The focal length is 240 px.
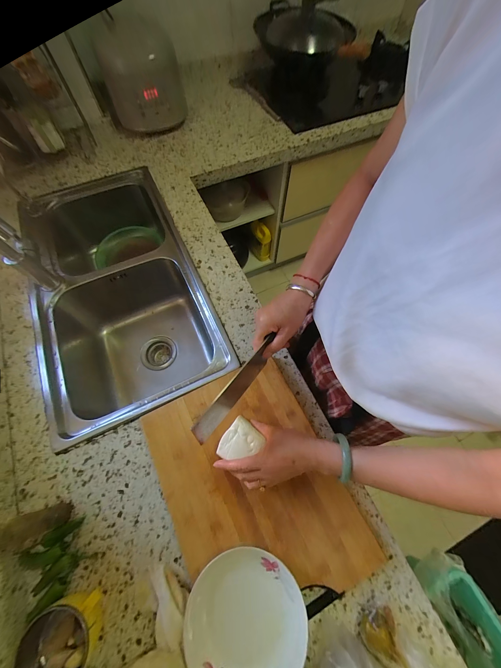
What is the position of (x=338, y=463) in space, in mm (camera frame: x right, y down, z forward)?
(130, 192, 362)

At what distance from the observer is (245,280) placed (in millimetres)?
628

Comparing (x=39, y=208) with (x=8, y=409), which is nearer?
(x=8, y=409)

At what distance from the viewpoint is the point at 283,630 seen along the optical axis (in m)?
0.347

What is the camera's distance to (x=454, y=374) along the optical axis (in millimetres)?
195

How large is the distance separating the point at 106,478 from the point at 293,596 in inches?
14.50

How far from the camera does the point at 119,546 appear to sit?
41.8 centimetres

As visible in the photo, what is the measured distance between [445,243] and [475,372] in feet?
0.320

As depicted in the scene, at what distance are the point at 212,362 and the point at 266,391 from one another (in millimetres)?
141

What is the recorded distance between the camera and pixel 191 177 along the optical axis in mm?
780

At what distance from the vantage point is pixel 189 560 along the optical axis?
392mm

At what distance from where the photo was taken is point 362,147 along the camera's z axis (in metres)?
1.002

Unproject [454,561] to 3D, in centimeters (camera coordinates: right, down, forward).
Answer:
(40.1, 44.9, 48.0)

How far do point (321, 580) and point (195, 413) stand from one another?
0.334m

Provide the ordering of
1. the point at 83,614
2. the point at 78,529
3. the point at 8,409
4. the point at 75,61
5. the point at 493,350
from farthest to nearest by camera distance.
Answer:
the point at 75,61
the point at 8,409
the point at 78,529
the point at 83,614
the point at 493,350

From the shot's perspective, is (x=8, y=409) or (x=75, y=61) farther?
(x=75, y=61)

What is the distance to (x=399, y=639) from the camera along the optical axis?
354 millimetres

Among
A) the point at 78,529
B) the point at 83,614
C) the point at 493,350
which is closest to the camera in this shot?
the point at 493,350

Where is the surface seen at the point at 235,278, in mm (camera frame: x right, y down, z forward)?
(-38, -145, 631)

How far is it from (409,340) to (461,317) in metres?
0.051

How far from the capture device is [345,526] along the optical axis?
1.354 feet

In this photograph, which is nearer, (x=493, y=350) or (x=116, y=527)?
(x=493, y=350)

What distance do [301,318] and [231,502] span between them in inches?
13.38
